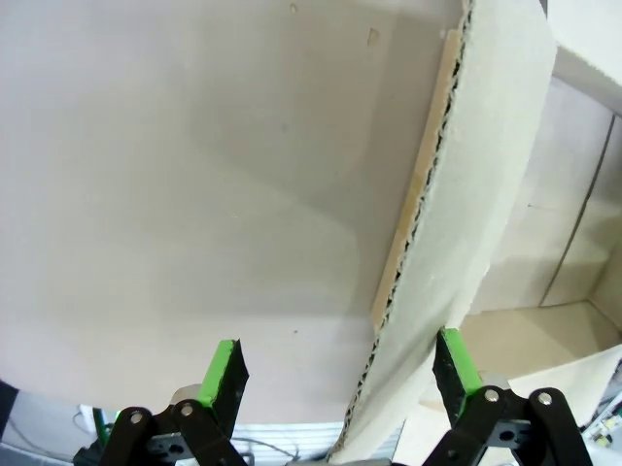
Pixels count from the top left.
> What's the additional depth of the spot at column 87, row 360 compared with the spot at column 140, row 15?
Approximately 12.7 cm
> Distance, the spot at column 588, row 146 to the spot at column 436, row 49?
Approximately 20.7 cm
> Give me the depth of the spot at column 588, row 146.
Approximately 27.2 cm
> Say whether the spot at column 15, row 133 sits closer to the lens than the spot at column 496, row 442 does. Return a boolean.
False
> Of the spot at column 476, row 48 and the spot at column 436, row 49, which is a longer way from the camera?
The spot at column 436, row 49
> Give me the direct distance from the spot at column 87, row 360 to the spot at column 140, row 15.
Approximately 32.2 cm
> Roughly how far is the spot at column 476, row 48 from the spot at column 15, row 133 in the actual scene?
Approximately 28.9 cm
